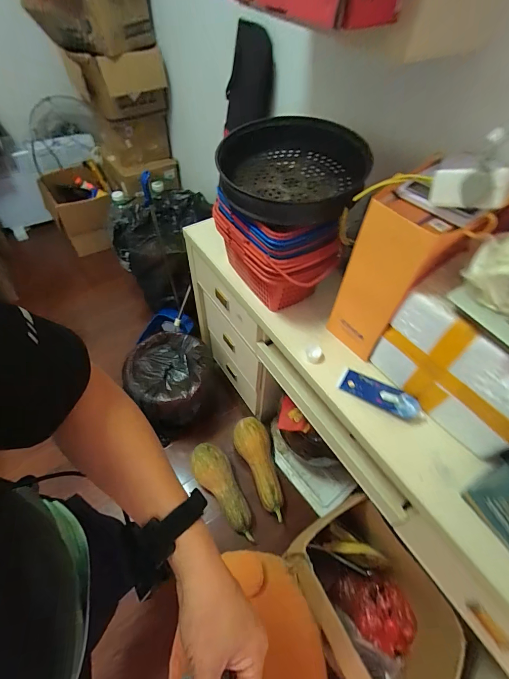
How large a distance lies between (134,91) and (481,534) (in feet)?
5.953

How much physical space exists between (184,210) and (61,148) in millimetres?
795

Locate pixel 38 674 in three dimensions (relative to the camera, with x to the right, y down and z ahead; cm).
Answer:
(-20.5, 31.8, 30.5)

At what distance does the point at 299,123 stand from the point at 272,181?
0.519ft

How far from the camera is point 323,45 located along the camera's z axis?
1.884 ft

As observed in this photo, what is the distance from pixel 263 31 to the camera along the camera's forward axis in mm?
974

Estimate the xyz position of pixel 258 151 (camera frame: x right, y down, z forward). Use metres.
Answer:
(0.011, -0.465, 0.796)

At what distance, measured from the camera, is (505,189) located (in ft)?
1.459

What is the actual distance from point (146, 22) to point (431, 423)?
1.543 m

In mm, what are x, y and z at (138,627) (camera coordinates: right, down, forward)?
(-356, 881, 984)

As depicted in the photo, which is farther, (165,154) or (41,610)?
(165,154)

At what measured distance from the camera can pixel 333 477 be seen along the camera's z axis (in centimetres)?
123.4

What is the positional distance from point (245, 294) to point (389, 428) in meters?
0.509

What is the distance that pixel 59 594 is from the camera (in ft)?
1.121

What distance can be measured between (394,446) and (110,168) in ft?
5.995

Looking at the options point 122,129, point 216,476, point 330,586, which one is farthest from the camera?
point 122,129

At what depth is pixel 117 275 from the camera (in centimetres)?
181.9

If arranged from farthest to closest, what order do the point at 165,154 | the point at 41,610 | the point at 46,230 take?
1. the point at 46,230
2. the point at 165,154
3. the point at 41,610

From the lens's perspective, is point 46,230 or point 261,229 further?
point 46,230

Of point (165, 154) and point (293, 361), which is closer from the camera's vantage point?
point (293, 361)

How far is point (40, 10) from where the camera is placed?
3.612 ft

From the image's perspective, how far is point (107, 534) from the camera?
2.020 ft

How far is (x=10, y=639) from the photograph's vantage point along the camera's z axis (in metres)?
0.313
